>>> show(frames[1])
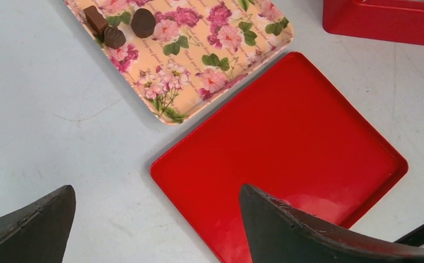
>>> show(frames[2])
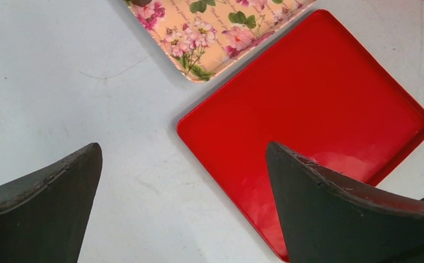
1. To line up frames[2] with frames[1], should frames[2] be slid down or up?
down
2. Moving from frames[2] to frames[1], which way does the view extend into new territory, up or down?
up
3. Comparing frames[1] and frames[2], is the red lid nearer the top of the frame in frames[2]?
yes
